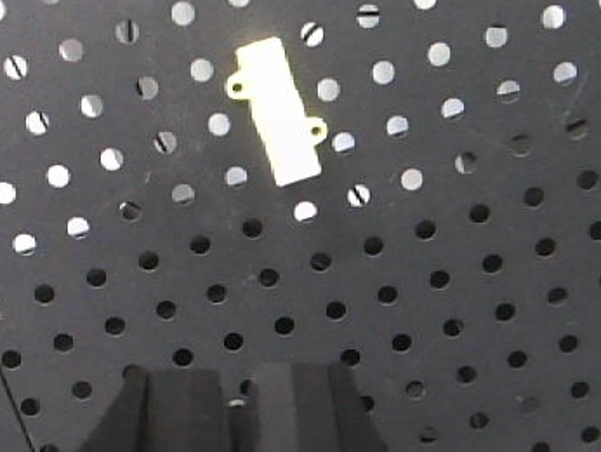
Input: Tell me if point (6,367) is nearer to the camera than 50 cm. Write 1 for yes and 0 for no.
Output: 1
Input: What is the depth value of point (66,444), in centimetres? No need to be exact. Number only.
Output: 25
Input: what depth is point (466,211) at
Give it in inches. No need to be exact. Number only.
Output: 10
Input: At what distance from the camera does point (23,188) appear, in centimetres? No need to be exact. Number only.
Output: 22
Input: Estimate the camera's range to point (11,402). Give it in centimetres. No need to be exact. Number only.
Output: 24
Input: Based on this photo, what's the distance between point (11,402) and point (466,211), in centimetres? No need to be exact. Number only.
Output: 14
